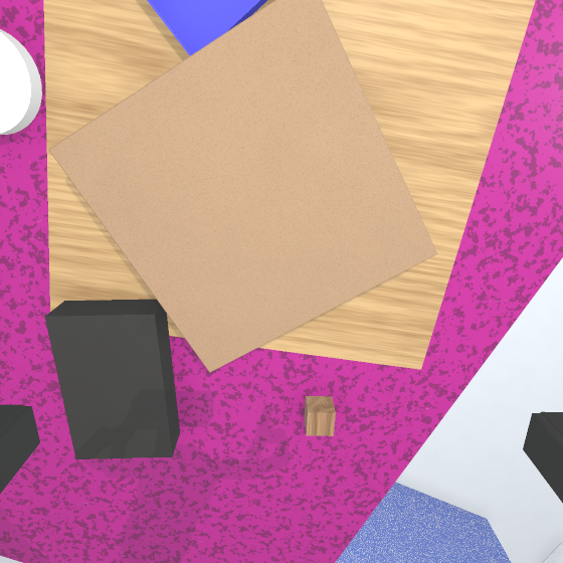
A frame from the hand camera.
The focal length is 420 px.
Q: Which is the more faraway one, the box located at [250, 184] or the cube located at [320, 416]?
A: the cube
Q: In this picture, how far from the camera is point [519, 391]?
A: about 138.3 centimetres
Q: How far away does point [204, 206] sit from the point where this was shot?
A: about 35.2 centimetres
